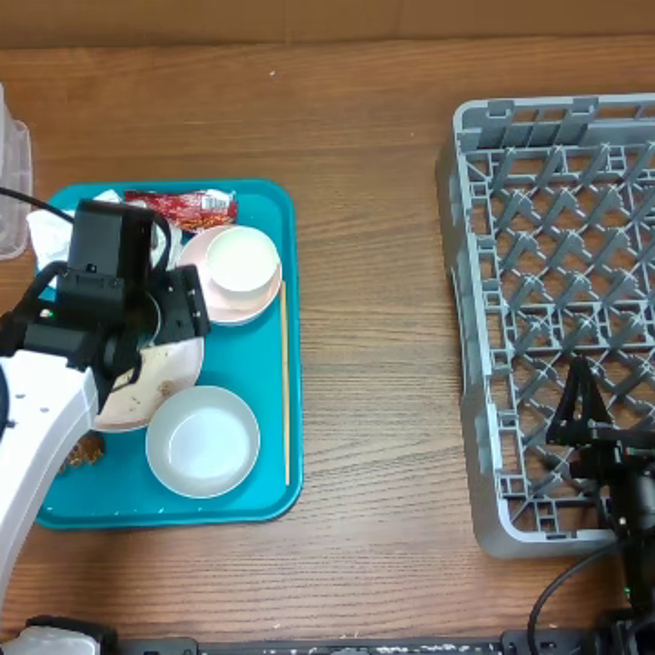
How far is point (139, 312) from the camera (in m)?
0.659
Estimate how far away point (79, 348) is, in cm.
54.0
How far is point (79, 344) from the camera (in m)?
0.543
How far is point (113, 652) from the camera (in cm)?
69.9
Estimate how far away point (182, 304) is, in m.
0.731
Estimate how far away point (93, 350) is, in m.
0.541
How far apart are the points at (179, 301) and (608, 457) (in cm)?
38.3
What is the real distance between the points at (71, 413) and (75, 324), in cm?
6.3
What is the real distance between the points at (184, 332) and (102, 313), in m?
0.173
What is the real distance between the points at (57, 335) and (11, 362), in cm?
3.5
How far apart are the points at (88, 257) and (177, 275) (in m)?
0.131
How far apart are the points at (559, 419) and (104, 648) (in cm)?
43.1
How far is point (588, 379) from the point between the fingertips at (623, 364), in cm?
5.9
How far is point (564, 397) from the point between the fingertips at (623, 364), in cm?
6.5
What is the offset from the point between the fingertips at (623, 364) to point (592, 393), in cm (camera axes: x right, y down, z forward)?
-4.5, 2.2, -5.0
